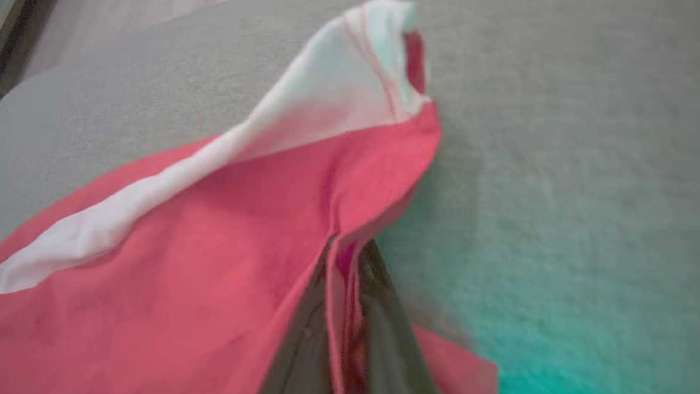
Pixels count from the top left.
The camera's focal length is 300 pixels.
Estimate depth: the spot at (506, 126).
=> 97 millimeters
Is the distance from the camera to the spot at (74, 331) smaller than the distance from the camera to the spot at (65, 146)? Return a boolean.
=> true
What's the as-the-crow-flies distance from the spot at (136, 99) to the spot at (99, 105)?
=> 50 millimeters
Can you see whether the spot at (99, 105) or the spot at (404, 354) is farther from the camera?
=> the spot at (99, 105)
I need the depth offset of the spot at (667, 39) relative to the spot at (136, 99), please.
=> -109 millimeters
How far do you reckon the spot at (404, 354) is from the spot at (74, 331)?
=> 149 millimeters
